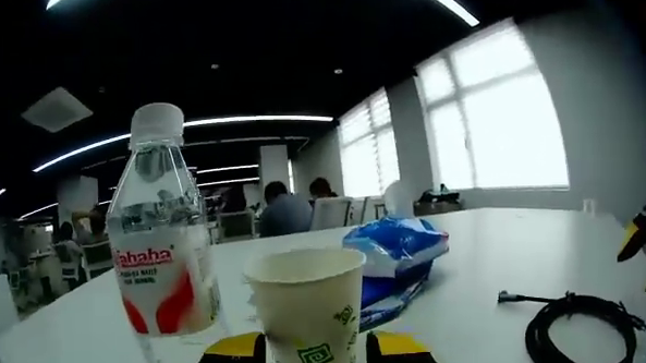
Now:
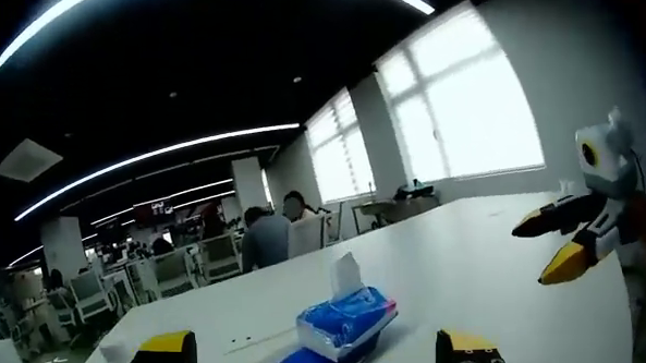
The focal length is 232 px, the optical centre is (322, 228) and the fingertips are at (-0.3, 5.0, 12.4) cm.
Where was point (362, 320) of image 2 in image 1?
[419, 237]
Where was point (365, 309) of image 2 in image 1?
[421, 229]
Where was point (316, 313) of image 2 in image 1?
[370, 226]
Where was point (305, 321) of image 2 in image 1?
[355, 237]
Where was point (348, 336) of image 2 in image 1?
[406, 250]
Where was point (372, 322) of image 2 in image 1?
[427, 243]
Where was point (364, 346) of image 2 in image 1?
[420, 268]
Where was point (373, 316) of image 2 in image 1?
[428, 237]
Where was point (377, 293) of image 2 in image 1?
[428, 224]
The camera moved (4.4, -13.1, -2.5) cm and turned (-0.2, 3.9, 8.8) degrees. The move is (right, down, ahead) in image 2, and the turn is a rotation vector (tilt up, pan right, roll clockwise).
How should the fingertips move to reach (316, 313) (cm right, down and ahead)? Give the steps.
Match in image 1: (370, 226)
Lens distortion: small
Corrected for the turn = (370, 226) rotated by (0.2, -3.9, -8.8) degrees = (353, 219)
Parallax in y = 219 − 313 = -94 px
Pixels from centre = 219 − 228 = -9 px
Depth = (focal length × move down − pixels from centre × move ahead) ÷ parallax = (232 × (-13.1) − (-9) × (-2.5)) ÷ (-94) = (-3039.2 − 22.5) ÷ (-94) = -3061.7 ÷ (-94) = 32.6 cm
Right of the camera ≈ -0.9 cm
Down from the camera ≈ 12.6 cm
Offset = (right, down, depth) − fingertips = (-0.9, 12.6, 32.6) − (-0.3, 5.0, 12.4) = (-0.6, 7.6, 20.2) cm
Between the fingers? no
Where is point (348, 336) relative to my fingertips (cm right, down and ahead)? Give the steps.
Match in image 1: (406, 250)
Lens distortion: too large to triangulate
Depth by eye ≈ 28.1 cm
Right of the camera ≈ 3.4 cm
Down from the camera ≈ 14.3 cm
Offset = (right, down, depth) − fingertips = (3.4, 14.3, 28.1) − (-0.3, 5.0, 12.4) = (3.7, 9.3, 15.7) cm
Between the fingers? no
